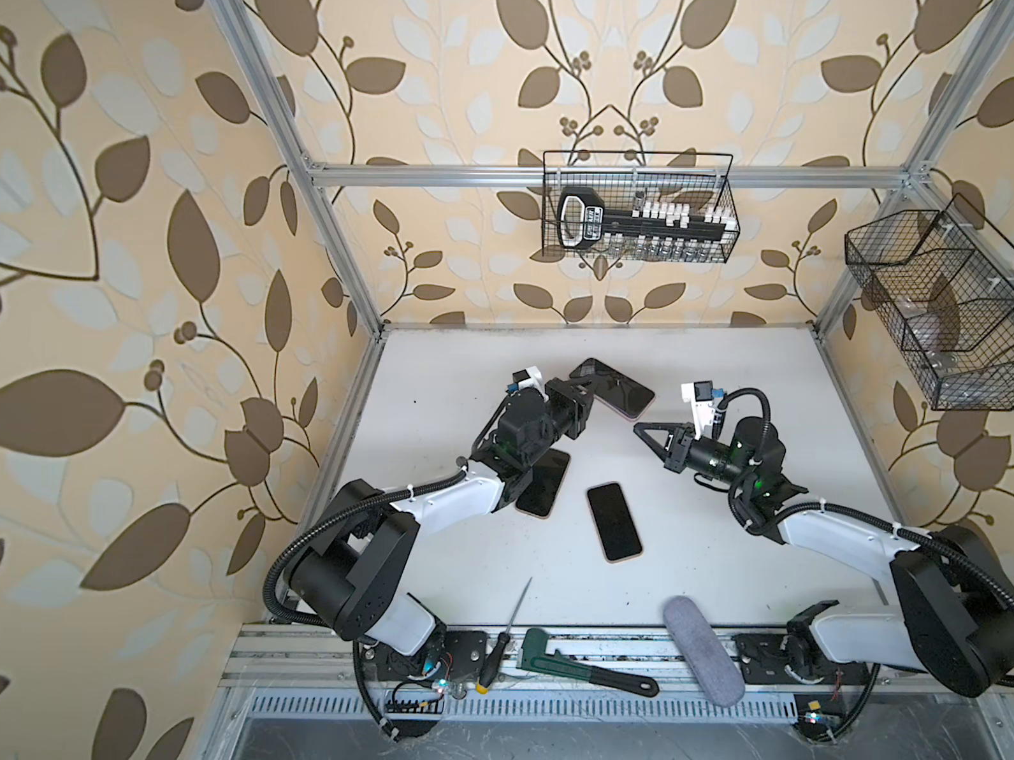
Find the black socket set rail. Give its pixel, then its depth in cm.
(584, 221), 85.1 cm
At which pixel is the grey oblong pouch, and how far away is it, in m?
(700, 643), 0.733 m
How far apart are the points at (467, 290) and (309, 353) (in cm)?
39.1
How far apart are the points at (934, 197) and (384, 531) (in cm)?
106.2
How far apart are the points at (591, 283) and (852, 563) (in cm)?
81.4
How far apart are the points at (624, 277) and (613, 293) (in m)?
0.06
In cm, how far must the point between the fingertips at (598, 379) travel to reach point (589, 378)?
1.8
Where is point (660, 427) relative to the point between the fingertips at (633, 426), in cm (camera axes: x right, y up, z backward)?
3.9, 0.3, 3.5
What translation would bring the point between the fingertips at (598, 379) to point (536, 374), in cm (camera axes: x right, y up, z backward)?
-10.8, 0.8, 1.1
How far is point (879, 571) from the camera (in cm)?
49.8
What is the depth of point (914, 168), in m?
0.90
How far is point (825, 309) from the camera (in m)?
1.20
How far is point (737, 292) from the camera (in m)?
1.18
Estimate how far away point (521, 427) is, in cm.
64.0
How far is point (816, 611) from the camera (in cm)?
67.0
